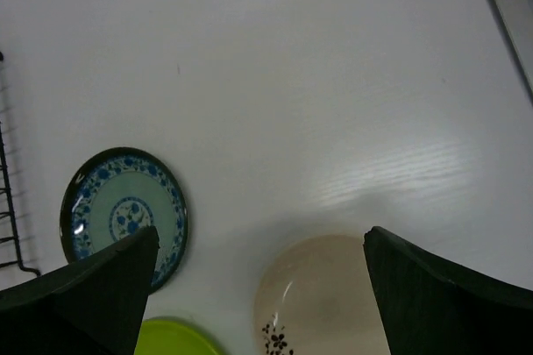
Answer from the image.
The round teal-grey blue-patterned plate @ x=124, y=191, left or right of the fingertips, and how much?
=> 14.3 centimeters left
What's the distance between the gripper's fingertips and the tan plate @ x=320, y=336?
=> ~18.5 centimeters
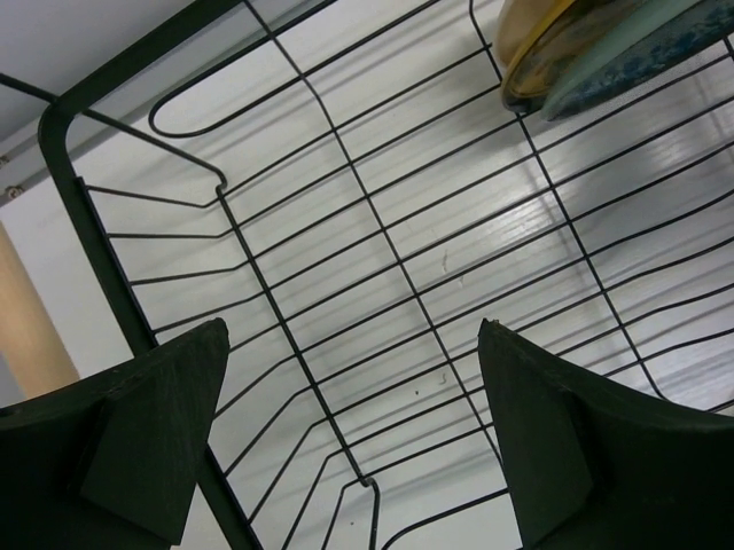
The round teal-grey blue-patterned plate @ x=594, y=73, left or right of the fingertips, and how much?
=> 10.8 centimeters right
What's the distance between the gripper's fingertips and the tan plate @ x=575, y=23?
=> ~18.5 centimeters
